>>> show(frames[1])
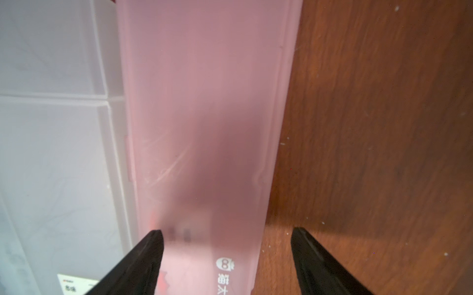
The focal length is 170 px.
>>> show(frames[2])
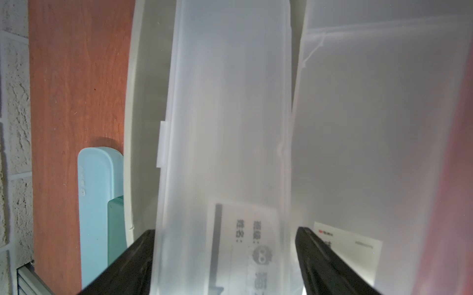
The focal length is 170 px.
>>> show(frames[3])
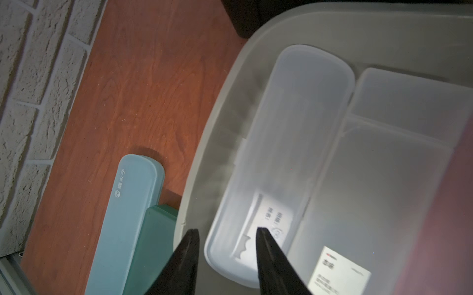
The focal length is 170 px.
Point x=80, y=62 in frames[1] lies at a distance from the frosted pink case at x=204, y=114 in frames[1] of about 2.5 inches.
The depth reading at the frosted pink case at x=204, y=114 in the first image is 3.4 inches.
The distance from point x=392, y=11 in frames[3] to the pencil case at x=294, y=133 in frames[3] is 3.8 inches.
